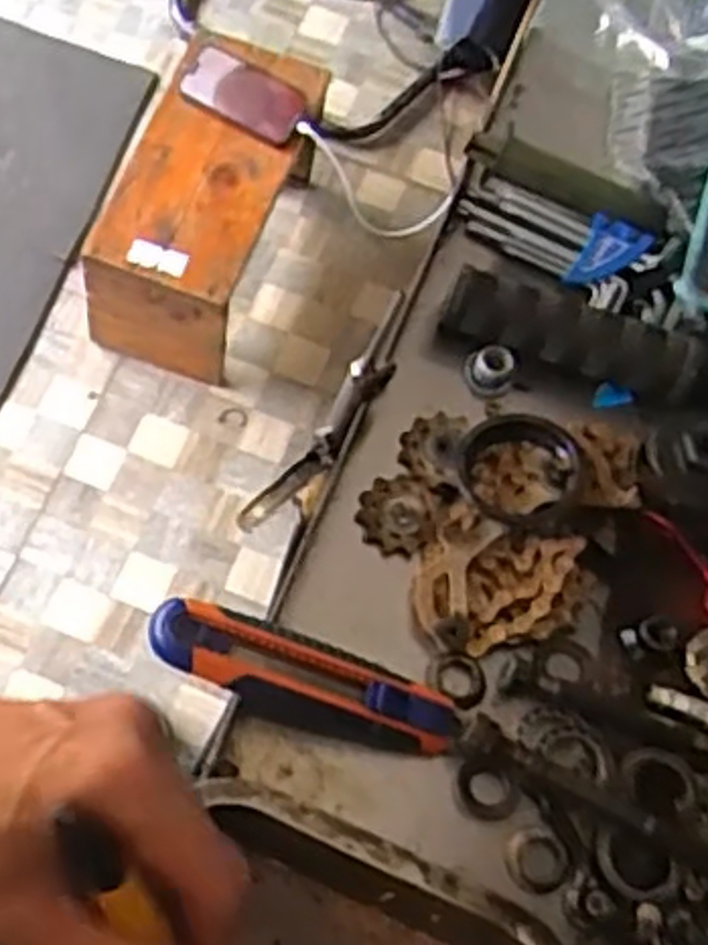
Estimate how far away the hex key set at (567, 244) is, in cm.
60.0
